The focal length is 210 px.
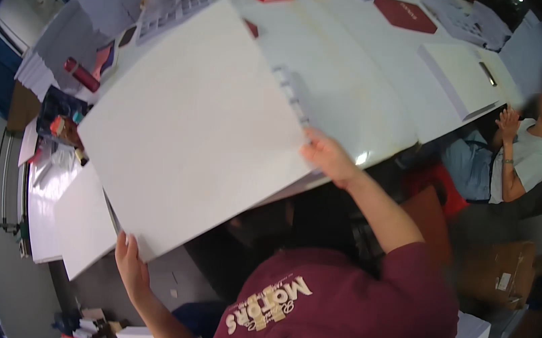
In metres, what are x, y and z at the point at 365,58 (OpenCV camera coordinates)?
(0.335, -0.390, 0.601)

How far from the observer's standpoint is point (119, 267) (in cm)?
29.1

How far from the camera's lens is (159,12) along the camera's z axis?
76.6 cm

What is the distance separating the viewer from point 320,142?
1.139 ft

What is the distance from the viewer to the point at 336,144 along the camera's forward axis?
342 millimetres

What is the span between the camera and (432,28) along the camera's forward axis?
61.0cm

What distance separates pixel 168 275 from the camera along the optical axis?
1.143 metres

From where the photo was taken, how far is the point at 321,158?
0.342 meters

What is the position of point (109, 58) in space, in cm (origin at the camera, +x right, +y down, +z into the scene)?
(-89.1, -60.3, 75.1)

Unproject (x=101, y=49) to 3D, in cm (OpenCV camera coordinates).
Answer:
(-101.3, -70.7, 75.8)

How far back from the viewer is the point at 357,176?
33.6cm

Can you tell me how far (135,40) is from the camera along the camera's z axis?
0.749 meters
